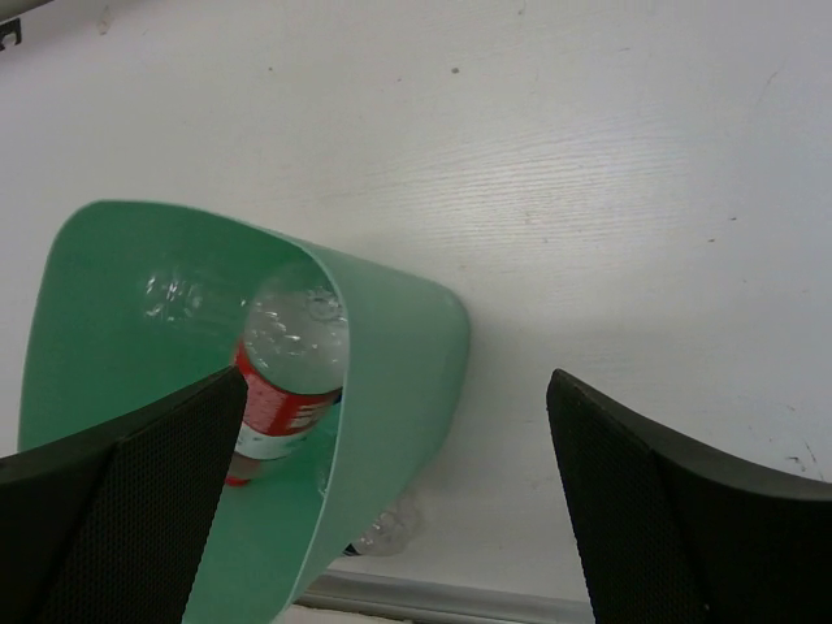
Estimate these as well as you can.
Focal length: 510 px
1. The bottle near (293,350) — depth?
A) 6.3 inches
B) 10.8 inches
B) 10.8 inches
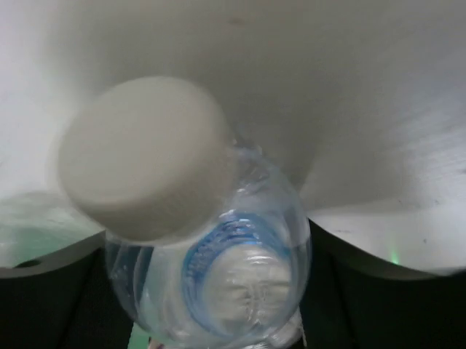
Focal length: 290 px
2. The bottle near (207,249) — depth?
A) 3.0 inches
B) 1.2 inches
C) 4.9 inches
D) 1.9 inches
C) 4.9 inches
